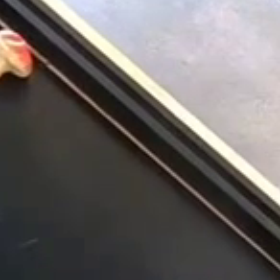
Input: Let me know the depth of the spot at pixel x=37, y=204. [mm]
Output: 358
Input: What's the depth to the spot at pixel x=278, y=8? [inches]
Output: 73.7
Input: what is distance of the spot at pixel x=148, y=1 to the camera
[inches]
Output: 68.8
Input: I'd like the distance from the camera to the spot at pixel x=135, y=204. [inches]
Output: 14.7
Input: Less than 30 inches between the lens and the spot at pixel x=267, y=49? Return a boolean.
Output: false
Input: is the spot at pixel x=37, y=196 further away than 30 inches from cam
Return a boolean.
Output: false
